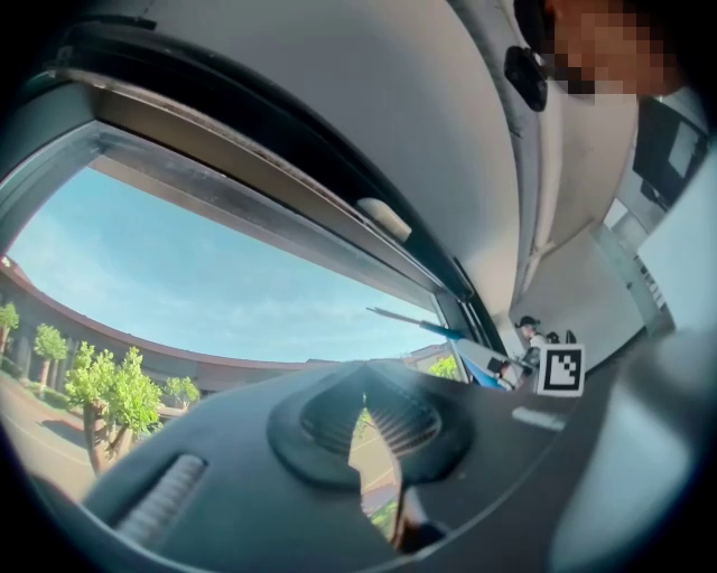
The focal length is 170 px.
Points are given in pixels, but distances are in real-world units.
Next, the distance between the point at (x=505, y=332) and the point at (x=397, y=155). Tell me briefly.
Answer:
About 2.389 m, straight-line.
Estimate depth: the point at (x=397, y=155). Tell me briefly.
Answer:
0.232 m.
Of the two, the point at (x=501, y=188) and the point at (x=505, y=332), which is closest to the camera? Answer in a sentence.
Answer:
It looks like the point at (x=501, y=188) is nearer.
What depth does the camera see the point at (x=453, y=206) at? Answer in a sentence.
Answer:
Its depth is about 0.331 m.
